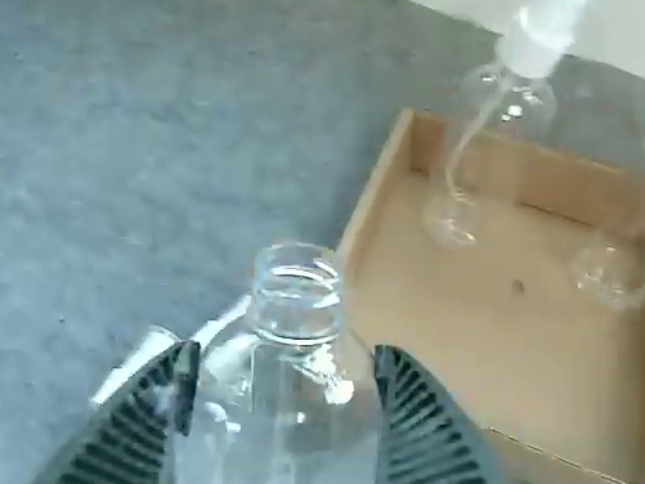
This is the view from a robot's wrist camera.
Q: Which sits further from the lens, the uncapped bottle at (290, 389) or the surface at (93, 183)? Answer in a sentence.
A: Between the uncapped bottle at (290, 389) and the surface at (93, 183), the one that lies farther from the camera is the surface at (93, 183).
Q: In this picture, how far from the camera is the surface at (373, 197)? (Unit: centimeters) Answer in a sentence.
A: The distance from the camera to the surface at (373, 197) is 27.3cm.
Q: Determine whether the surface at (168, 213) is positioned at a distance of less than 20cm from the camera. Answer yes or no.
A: no
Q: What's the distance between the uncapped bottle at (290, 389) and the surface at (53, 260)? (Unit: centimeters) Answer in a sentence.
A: Measured in 3D, the distance from the uncapped bottle at (290, 389) to the surface at (53, 260) is 22.3cm.
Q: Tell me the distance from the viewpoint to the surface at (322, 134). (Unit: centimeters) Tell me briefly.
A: The surface at (322, 134) sits 35.4cm from the camera.
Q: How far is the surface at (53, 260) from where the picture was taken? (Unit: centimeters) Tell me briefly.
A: The surface at (53, 260) sits 28.9cm from the camera.
